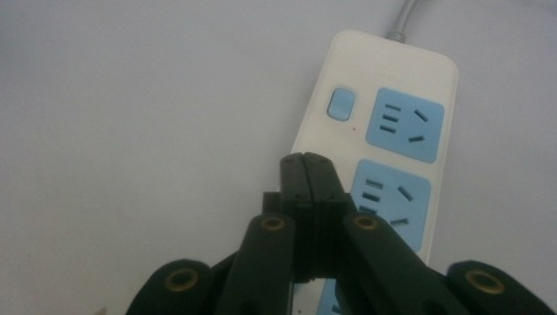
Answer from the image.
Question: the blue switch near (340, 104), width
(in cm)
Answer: Roughly 1cm.

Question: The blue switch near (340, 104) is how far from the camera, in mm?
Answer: It's about 145mm away.

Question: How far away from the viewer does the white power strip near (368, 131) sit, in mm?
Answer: The depth is 139mm.

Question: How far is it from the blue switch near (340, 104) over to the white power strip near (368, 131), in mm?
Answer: ~20mm

